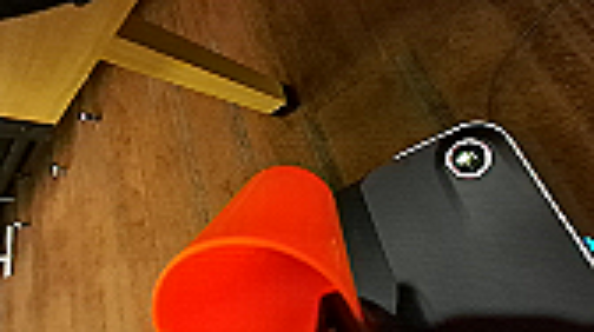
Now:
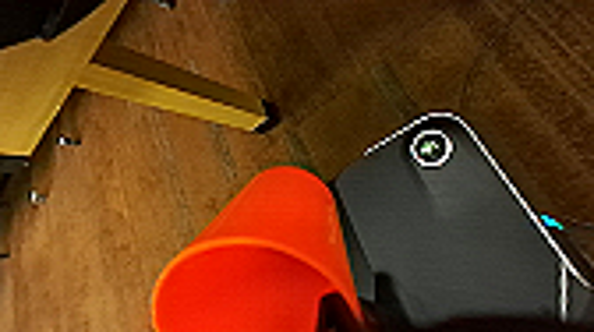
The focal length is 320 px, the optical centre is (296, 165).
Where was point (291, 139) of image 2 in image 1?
[309, 125]
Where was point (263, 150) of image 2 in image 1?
[280, 134]
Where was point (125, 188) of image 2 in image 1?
[142, 166]
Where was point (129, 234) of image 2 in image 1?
[144, 211]
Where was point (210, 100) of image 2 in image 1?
[228, 80]
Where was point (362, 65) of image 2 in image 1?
[387, 51]
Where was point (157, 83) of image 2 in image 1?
[179, 60]
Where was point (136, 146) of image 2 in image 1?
[154, 125]
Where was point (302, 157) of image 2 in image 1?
[319, 143]
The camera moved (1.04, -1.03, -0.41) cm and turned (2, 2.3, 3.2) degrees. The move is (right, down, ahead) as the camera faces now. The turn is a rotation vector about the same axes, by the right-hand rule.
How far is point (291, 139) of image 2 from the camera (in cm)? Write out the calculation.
In image 1: (309, 125)
Lens distortion: small
Corrected for the turn = (309, 125) rotated by (-2, -2.3, -3.2) degrees = (294, 136)
Shift in x = 294 - 291 = 3 px, too small to triangulate
Estimated depth ≈ 99.5 cm
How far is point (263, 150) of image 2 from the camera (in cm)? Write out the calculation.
In image 1: (280, 134)
Lens distortion: small
Corrected for the turn = (280, 134) rotated by (-2, -2.3, -3.2) degrees = (266, 146)
Shift in y = 146 - 150 = -4 px, too small to triangulate
Estimated depth ≈ 106.4 cm
